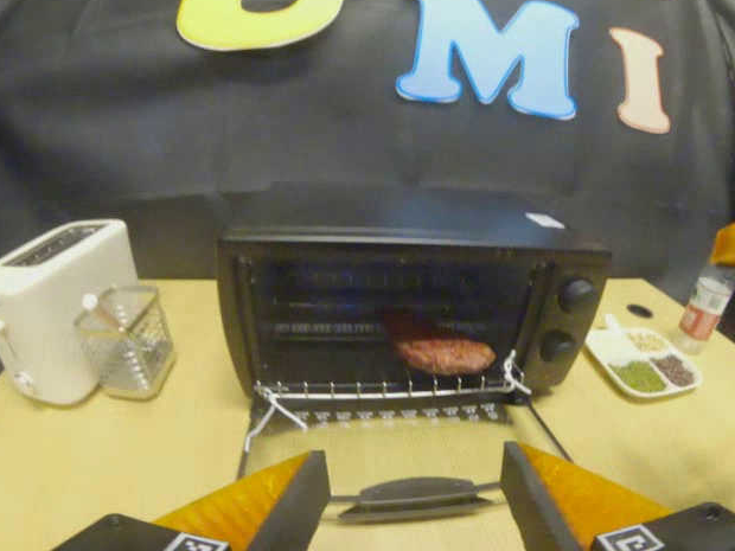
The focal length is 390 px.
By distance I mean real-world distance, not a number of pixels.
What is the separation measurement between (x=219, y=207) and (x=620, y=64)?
0.835m

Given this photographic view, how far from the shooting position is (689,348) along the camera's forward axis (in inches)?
16.06

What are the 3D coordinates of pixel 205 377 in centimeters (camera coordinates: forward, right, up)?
(39.5, -18.9, -13.1)

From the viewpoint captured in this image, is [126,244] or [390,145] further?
[390,145]

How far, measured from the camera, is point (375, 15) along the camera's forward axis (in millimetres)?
481

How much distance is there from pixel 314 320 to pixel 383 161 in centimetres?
33.2

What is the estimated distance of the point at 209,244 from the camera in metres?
0.605

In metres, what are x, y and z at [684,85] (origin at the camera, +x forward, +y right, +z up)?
(0.547, 0.736, 0.532)

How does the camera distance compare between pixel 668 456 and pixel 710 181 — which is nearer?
pixel 668 456

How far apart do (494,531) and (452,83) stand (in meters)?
0.671

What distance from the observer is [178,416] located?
33.0cm

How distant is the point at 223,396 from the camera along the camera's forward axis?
36.8 cm

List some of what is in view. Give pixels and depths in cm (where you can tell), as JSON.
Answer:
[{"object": "wire rack", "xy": [385, 392]}, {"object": "black electric oven", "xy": [415, 306]}, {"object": "door handle", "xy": [415, 495], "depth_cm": 24.2}, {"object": "white toaster", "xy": [53, 306]}, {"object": "clear container", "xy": [125, 341]}]

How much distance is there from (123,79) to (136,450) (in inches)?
24.01

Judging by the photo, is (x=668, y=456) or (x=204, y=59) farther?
(x=204, y=59)

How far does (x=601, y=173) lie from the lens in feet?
2.088

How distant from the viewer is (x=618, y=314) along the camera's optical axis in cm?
52.8

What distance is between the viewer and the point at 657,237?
0.714 meters
